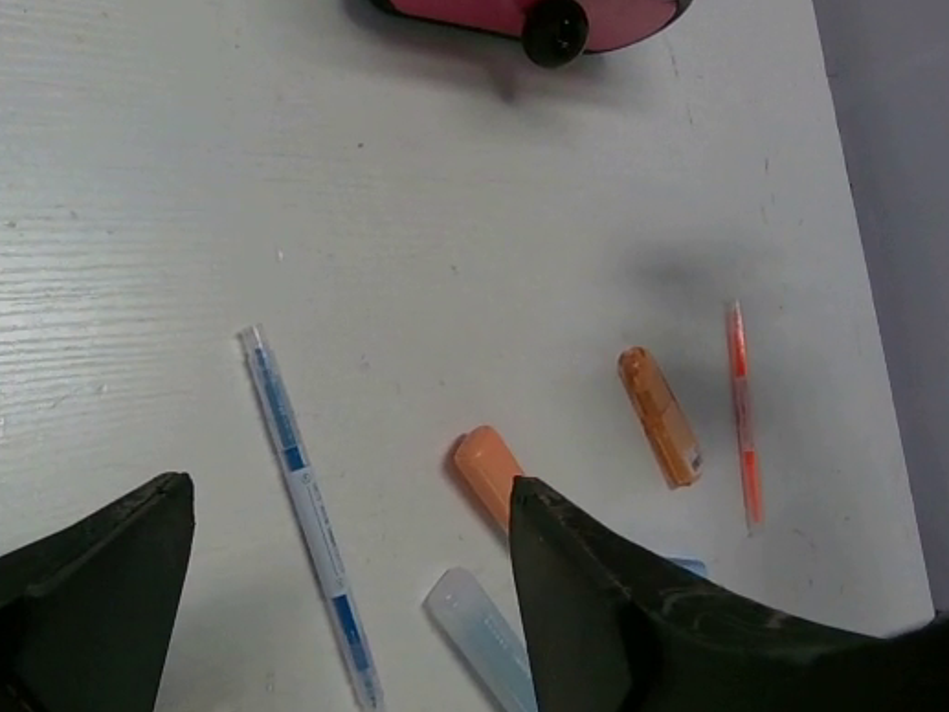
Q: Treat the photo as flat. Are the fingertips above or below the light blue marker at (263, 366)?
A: below
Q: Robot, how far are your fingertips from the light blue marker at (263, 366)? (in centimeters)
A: around 11.5 centimeters
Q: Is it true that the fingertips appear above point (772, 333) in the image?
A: no
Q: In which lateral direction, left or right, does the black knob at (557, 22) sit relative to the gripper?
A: right
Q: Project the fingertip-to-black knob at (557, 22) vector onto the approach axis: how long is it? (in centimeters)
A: around 25.8 centimeters
